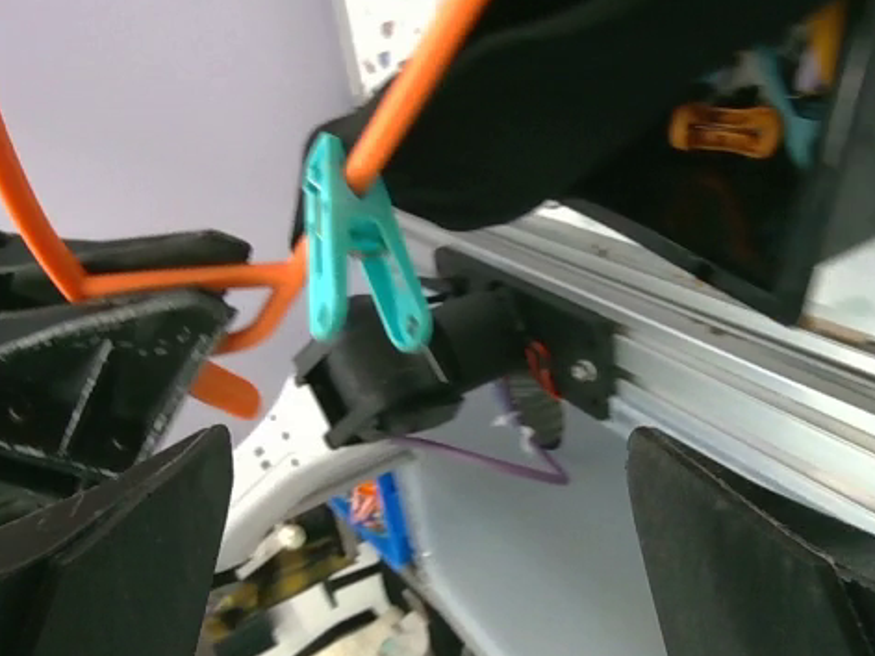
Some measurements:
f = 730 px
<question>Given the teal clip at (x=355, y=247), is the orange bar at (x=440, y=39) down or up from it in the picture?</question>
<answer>Up.</answer>
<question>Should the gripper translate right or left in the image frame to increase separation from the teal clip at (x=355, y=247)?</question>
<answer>Right.</answer>
